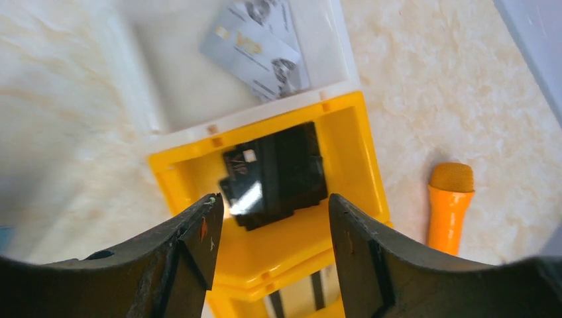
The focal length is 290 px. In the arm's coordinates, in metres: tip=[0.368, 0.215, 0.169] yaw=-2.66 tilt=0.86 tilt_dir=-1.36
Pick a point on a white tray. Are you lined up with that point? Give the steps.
White tray: at (166, 87)
Where the gripper would land if lowered straight down: (233, 174)
Offset right in the picture ≈ -0.060 m
Offset up in the picture ≈ 0.081 m
Picture right, in the arm's axes = (cos(yaw), sin(yaw)) = (cos(-2.66), sin(-2.66)) = (-0.886, -0.463)
Picture up, in the arm's axes = (-sin(yaw), cos(yaw)) = (0.463, -0.886)
Move = offset right * picture right + offset up * picture up = -0.060 * (-0.886, -0.463) + 0.081 * (0.463, -0.886) = (0.091, -0.044) m
Goal = tip + move = (0.368, 0.215) + (0.091, -0.044) = (0.459, 0.171) m
Distance to move = sqrt(0.091^2 + (-0.044)^2) = 0.101 m
Lined up (within 0.02 m)? 0.101 >= 0.02, so no
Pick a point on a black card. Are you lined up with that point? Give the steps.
Black card: at (276, 175)
Where the gripper would land if lowered straight down: (233, 174)
Offset right in the picture ≈ 0.043 m
Offset up in the picture ≈ -0.002 m
Picture right, in the arm's axes = (cos(yaw), sin(yaw)) = (cos(-2.66), sin(-2.66)) = (-0.886, -0.463)
Picture up, in the arm's axes = (-sin(yaw), cos(yaw)) = (0.463, -0.886)
Move = offset right * picture right + offset up * picture up = 0.043 * (-0.886, -0.463) + (-0.002) * (0.463, -0.886) = (-0.039, -0.018) m
Goal = tip + move = (0.368, 0.215) + (-0.039, -0.018) = (0.329, 0.197) m
Distance to move = sqrt((-0.039)^2 + (-0.018)^2) = 0.043 m
Lined up (within 0.02 m)? 0.043 >= 0.02, so no
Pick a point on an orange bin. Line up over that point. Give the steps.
Orange bin: at (344, 132)
Where the gripper would land if lowered straight down: (233, 174)
Offset right in the picture ≈ 0.094 m
Offset up in the picture ≈ 0.041 m
Picture right, in the arm's axes = (cos(yaw), sin(yaw)) = (cos(-2.66), sin(-2.66)) = (-0.886, -0.463)
Picture up, in the arm's axes = (-sin(yaw), cos(yaw)) = (0.463, -0.886)
Move = offset right * picture right + offset up * picture up = 0.094 * (-0.886, -0.463) + 0.041 * (0.463, -0.886) = (-0.064, -0.080) m
Goal = tip + move = (0.368, 0.215) + (-0.064, -0.080) = (0.304, 0.135) m
Distance to move = sqrt((-0.064)^2 + (-0.080)^2) = 0.102 m
Lined up to begin with (within 0.02 m)? 0.102 >= 0.02, so no
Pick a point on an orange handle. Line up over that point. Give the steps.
Orange handle: at (450, 199)
Where the gripper would land if lowered straight down: (233, 174)
Offset right in the picture ≈ 0.245 m
Offset up in the picture ≈ -0.031 m
Picture right, in the arm's axes = (cos(yaw), sin(yaw)) = (cos(-2.66), sin(-2.66)) = (-0.886, -0.463)
Picture up, in the arm's axes = (-sin(yaw), cos(yaw)) = (0.463, -0.886)
Move = offset right * picture right + offset up * picture up = 0.245 * (-0.886, -0.463) + (-0.031) * (0.463, -0.886) = (-0.231, -0.086) m
Goal = tip + move = (0.368, 0.215) + (-0.231, -0.086) = (0.137, 0.129) m
Distance to move = sqrt((-0.231)^2 + (-0.086)^2) = 0.246 m
Lined up to begin with (within 0.02 m)? 0.246 >= 0.02, so no
